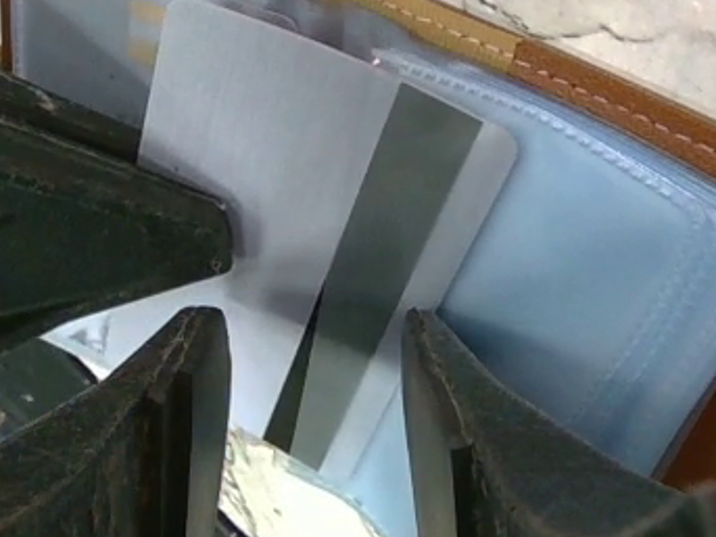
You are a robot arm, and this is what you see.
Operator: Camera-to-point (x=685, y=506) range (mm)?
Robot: 36 millimetres
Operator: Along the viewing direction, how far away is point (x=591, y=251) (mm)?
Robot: 123 millimetres
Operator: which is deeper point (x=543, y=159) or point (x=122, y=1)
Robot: point (x=122, y=1)
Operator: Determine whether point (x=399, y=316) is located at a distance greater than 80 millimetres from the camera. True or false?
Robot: true
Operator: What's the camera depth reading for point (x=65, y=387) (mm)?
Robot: 257 millimetres
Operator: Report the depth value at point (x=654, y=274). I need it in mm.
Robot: 118 millimetres
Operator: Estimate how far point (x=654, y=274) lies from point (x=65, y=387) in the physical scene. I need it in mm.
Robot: 187 millimetres
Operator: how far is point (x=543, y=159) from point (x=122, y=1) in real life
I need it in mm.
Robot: 76 millimetres
